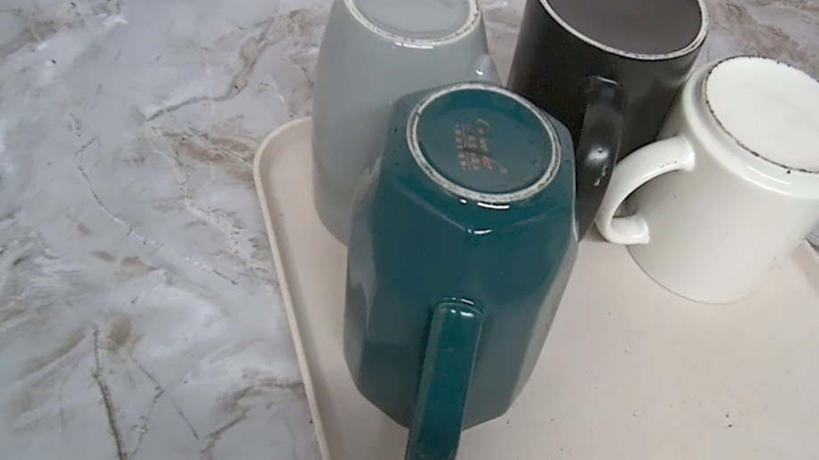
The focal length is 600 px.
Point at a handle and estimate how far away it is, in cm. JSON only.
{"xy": [457, 322], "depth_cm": 17.6}
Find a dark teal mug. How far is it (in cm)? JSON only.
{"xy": [462, 237], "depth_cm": 16.6}
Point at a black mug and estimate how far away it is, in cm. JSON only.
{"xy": [617, 19], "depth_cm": 24.4}
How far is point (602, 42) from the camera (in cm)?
23.6
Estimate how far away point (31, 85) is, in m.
0.310
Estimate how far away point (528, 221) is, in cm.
16.8
